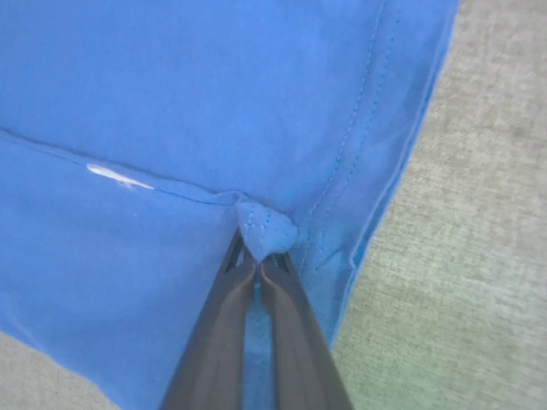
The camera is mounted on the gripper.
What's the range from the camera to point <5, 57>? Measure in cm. It's 10.4 centimeters away.
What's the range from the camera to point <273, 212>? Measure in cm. It's 8.8 centimeters away.
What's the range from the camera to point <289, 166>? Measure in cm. It's 9.0 centimeters away.
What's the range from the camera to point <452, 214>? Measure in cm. It's 8.5 centimeters away.
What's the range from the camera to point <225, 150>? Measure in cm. It's 9.3 centimeters away.
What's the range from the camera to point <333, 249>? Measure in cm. It's 9.1 centimeters away.
